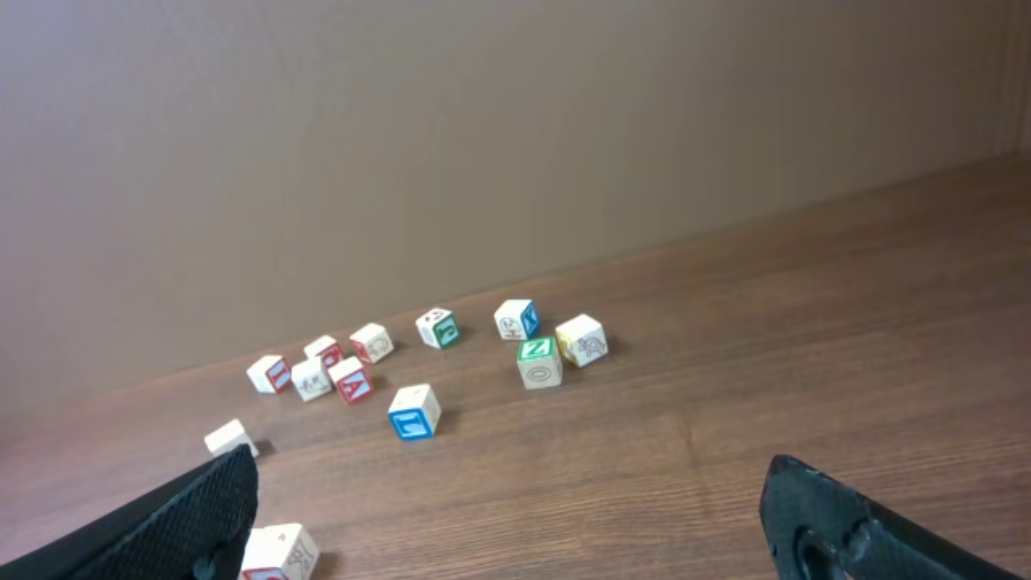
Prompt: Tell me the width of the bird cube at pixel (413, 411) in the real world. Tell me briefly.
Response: About 40 millimeters.

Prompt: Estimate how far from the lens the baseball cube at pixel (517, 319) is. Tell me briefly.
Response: About 508 millimeters from the camera.

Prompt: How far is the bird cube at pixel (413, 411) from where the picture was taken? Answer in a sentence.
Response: I'd estimate 415 millimeters.

